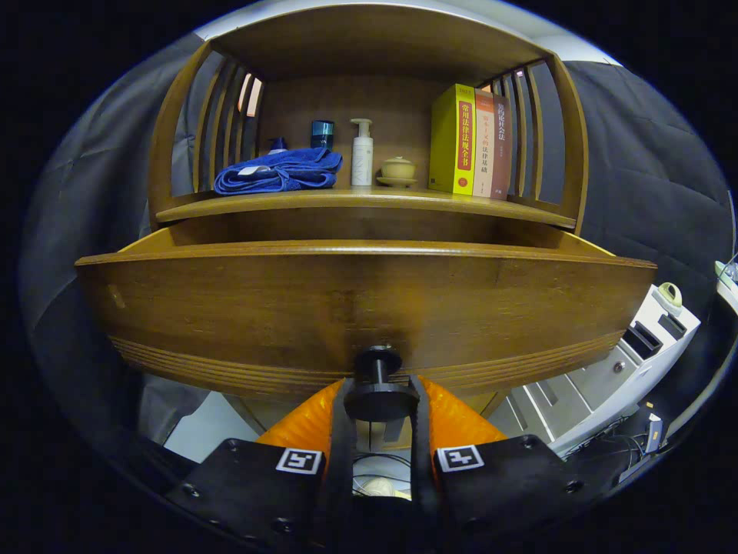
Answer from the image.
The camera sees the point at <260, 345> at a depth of 135 millimeters.
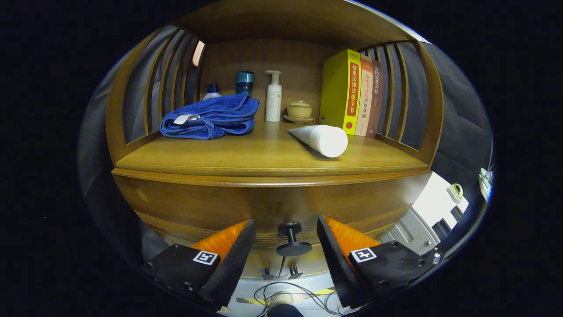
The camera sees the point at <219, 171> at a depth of 119 millimeters.
